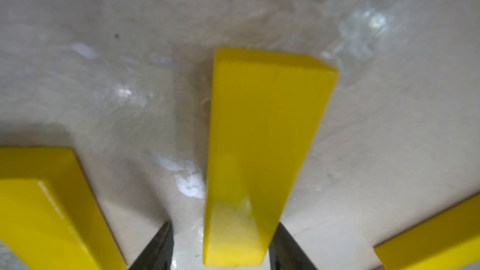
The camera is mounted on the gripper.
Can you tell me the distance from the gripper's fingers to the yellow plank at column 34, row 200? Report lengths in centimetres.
7.8 centimetres.
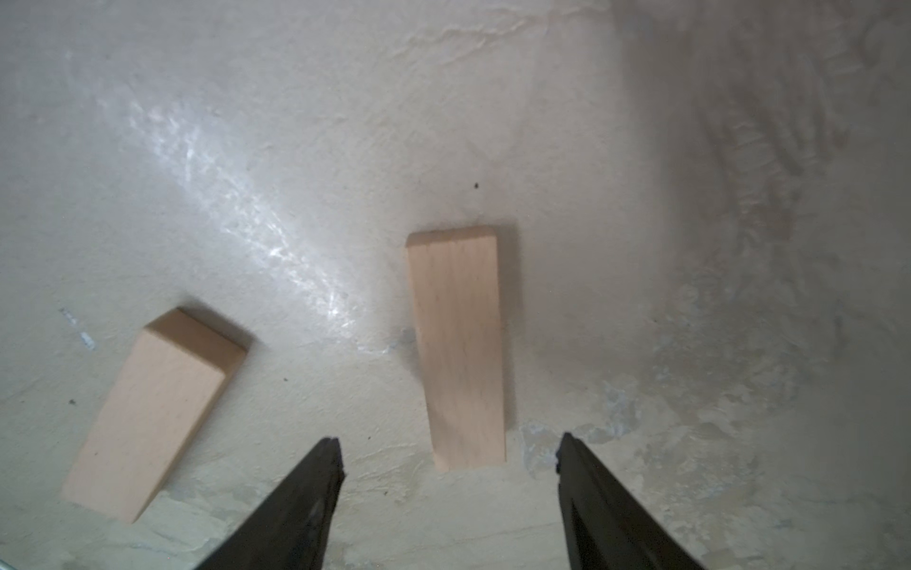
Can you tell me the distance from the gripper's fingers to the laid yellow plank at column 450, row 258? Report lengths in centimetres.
5.8 centimetres.
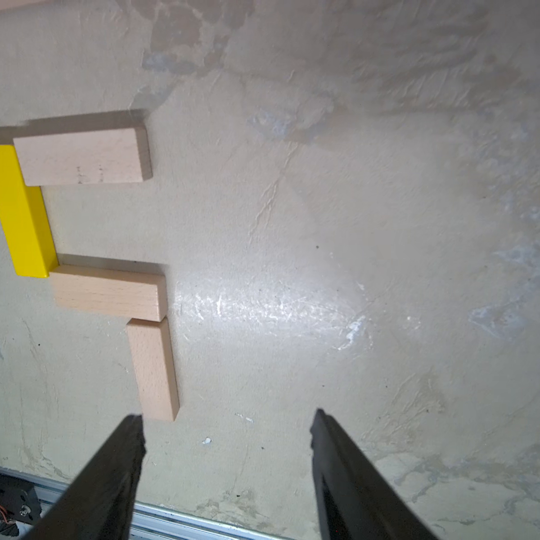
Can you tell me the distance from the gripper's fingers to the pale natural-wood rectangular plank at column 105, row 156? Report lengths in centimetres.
16.7 centimetres.
